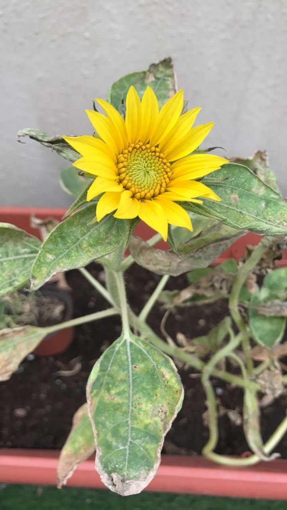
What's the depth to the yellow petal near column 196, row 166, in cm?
37.8 cm
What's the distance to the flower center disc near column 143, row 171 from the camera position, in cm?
38.0 cm
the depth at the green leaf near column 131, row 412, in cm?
42.5 cm
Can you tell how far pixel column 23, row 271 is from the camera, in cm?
46.4 cm
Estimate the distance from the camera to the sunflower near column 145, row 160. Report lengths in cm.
39.8 cm
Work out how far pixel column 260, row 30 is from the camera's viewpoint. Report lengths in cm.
56.8 cm
